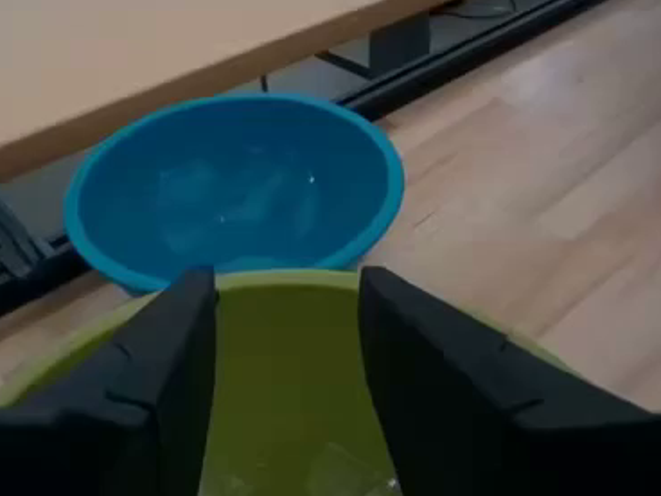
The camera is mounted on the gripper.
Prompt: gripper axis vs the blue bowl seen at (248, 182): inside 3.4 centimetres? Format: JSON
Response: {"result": false}

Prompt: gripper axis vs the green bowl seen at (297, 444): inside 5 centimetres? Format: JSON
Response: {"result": false}

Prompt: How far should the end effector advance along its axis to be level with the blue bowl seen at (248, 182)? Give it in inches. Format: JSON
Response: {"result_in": 8.3}

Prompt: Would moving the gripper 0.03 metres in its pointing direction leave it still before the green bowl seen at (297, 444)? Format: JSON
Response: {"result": true}

